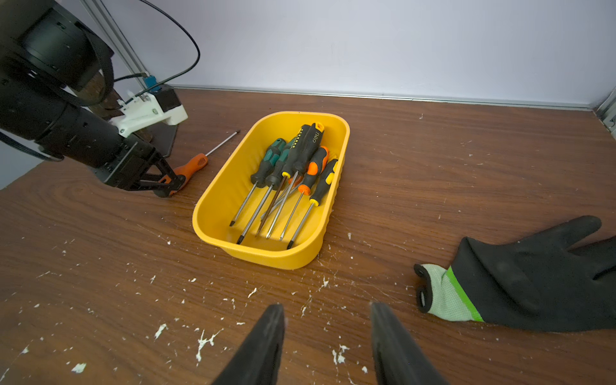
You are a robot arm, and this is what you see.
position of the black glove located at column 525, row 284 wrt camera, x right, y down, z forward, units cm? (20.6, 8.4, 21.6)
